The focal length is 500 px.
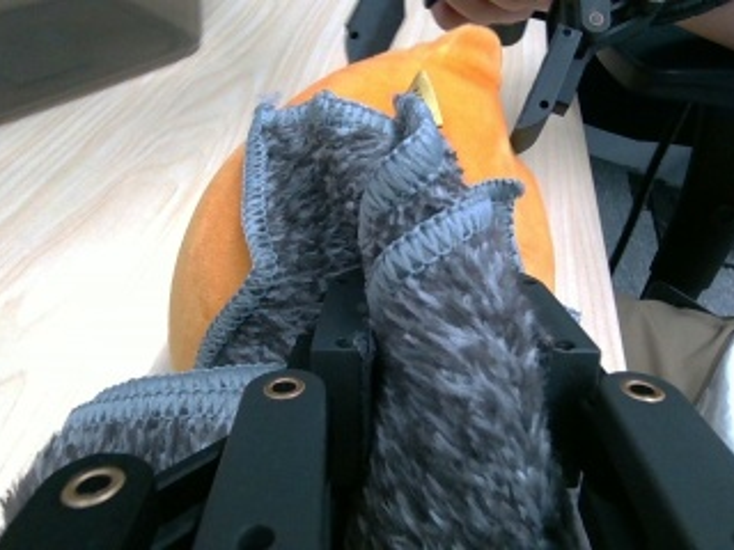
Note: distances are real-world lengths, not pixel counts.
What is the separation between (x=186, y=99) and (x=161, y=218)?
107 millimetres

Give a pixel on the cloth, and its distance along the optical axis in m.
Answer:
[441,285], 0.076 m

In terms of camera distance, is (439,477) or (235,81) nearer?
(439,477)

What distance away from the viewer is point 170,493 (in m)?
0.063

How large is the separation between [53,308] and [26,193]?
76 millimetres

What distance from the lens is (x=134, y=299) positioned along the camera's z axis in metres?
0.215

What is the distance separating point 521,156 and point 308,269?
0.252m

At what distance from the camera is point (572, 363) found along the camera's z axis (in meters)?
0.072

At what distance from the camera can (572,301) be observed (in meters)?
0.244

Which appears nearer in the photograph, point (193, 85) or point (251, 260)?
point (251, 260)

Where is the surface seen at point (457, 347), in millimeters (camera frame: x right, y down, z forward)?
(13, 10, 71)

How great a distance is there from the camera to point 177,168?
27.1 centimetres

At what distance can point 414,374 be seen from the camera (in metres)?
0.072

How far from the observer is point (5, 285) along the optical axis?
0.212 metres

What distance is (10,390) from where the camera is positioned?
0.183 metres

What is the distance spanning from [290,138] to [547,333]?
0.072m

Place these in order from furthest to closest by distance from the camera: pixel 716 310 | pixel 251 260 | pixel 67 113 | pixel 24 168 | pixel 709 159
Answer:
pixel 716 310 → pixel 709 159 → pixel 67 113 → pixel 24 168 → pixel 251 260

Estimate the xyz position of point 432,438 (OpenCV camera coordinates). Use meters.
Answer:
(0.009, 0.023, 0.068)
